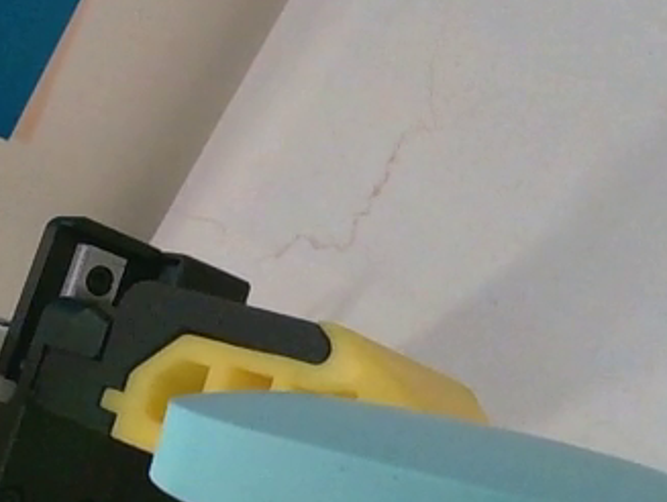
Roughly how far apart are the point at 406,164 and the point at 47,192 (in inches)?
13.11

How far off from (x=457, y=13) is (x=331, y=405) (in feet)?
1.570

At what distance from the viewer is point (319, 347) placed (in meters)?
0.113

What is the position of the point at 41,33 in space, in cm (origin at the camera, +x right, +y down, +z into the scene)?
(-22.6, -16.9, 61.0)

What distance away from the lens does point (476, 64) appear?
1.632ft

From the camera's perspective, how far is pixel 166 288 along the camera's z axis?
0.128 metres

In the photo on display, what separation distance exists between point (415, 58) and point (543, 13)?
0.298 feet

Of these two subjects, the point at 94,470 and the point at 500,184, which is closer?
the point at 94,470

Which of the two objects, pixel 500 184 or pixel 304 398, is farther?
pixel 500 184

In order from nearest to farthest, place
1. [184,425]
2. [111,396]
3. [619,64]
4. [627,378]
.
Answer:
[184,425] < [111,396] < [627,378] < [619,64]

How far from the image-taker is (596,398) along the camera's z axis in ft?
1.272

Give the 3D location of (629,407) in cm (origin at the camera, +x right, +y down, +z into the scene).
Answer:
(13.6, 7.2, 37.6)

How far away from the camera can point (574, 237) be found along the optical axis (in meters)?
0.421

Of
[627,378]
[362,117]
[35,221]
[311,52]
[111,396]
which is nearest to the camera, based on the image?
[111,396]

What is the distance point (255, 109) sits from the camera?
637mm

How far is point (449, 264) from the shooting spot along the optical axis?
0.468 meters

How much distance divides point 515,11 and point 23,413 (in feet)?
1.391

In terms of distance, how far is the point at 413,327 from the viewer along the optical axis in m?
0.471

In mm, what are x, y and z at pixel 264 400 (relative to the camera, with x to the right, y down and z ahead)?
(-7, 14, 76)

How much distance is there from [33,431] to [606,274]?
323 millimetres

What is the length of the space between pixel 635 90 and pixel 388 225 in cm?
16.2

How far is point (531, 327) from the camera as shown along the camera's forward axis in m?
0.421

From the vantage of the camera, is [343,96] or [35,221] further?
[35,221]
